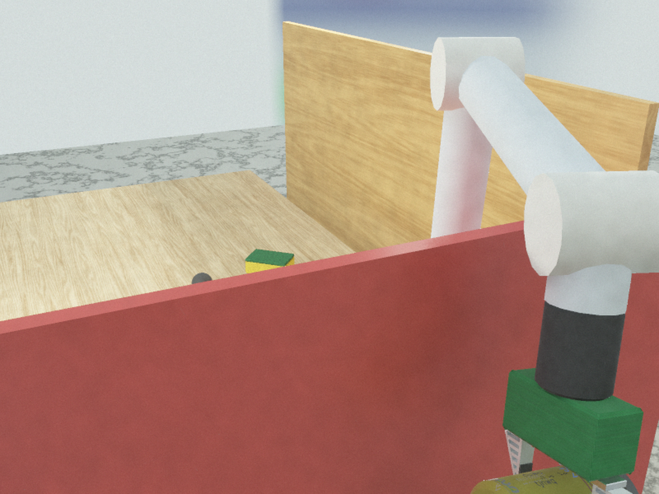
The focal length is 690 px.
distance point (593, 490) and the sponge at (267, 260)
Reply in plain English.
Approximately 983 mm.
Point (572, 373) is how far from the camera? Reply in plain English.
Close to 572 mm.
Less than 2000 mm between the lens and the sponge at (267, 260)? Answer yes or no.
yes
